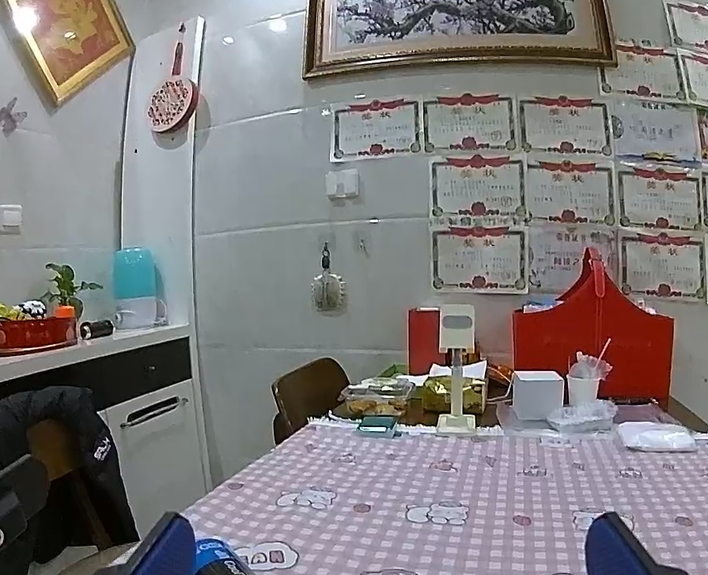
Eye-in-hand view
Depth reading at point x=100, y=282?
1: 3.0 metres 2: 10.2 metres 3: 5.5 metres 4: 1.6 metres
4

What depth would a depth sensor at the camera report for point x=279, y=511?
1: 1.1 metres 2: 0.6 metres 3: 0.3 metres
2

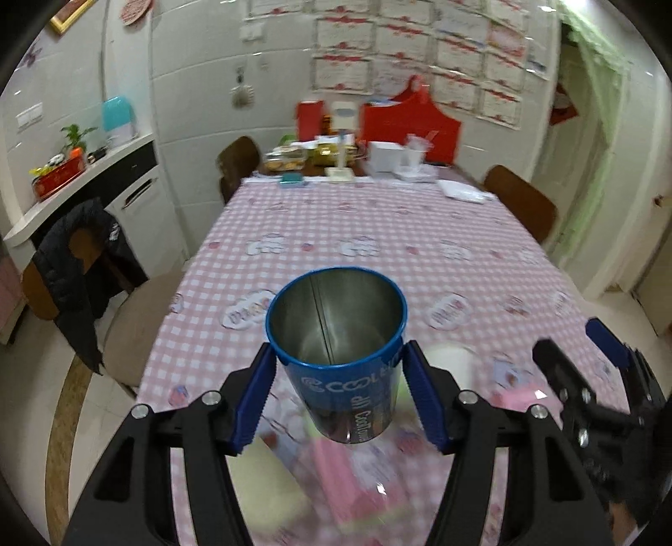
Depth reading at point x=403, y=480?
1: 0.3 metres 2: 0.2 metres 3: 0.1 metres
2

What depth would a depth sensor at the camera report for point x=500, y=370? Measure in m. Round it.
0.3 metres

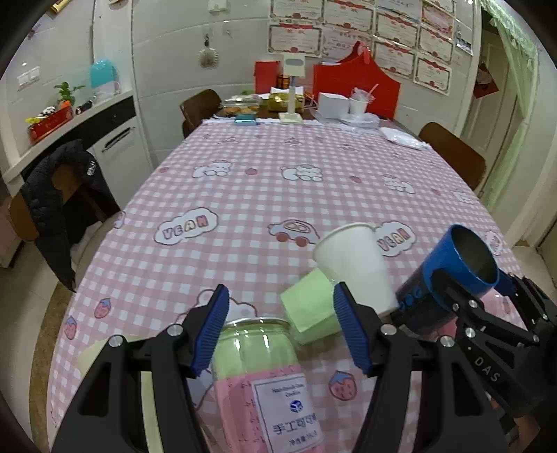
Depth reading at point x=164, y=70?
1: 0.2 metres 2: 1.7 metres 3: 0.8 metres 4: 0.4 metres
3

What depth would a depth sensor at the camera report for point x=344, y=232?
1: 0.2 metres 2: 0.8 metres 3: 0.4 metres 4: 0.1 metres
1

